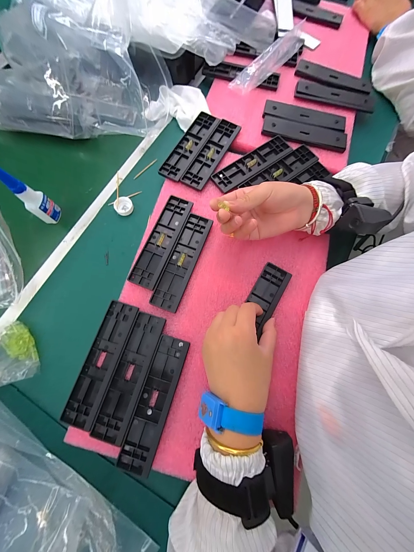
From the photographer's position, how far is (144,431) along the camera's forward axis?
25.5 centimetres

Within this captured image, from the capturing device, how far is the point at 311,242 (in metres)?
0.33

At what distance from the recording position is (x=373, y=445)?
178mm

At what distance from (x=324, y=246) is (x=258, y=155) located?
0.20 meters

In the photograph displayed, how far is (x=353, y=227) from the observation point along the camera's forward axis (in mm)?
258

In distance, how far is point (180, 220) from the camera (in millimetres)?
334

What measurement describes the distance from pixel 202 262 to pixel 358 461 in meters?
0.27

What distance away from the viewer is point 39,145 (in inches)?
16.49

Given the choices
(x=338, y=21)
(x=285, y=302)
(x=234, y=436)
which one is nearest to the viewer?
(x=234, y=436)

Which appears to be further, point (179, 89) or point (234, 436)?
point (179, 89)

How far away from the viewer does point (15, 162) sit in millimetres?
441

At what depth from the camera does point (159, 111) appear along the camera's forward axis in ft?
1.39

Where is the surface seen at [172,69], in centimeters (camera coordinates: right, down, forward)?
(-6.7, -39.4, 38.7)

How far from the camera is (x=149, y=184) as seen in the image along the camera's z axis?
378 millimetres

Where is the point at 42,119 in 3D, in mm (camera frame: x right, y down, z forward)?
(-311, -296, 385)

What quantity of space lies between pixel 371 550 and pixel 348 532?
1.5cm

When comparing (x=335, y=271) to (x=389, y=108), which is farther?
(x=389, y=108)

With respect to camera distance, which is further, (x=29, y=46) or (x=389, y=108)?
(x=389, y=108)

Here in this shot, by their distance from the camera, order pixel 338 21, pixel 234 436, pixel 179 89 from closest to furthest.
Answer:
pixel 234 436
pixel 179 89
pixel 338 21

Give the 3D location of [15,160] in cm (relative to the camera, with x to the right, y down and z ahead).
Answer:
(-41.3, -25.1, 44.0)

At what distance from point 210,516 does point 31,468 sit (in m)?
0.21

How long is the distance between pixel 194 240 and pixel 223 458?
27.0 centimetres

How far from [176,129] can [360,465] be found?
1.804 ft
